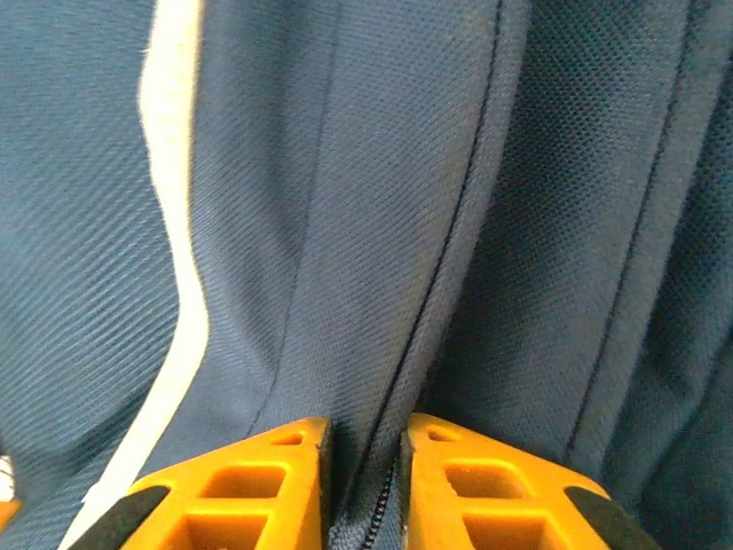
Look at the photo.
the point at <647, 75> distance from lens:
7.5 cm
the point at <544, 323> distance from lens:
8.5 cm
the point at <241, 321> distance from lens:
11.4 cm
the point at <422, 183> distance from lens:
7.7 cm
the point at <660, 173> distance from lens:
7.7 cm
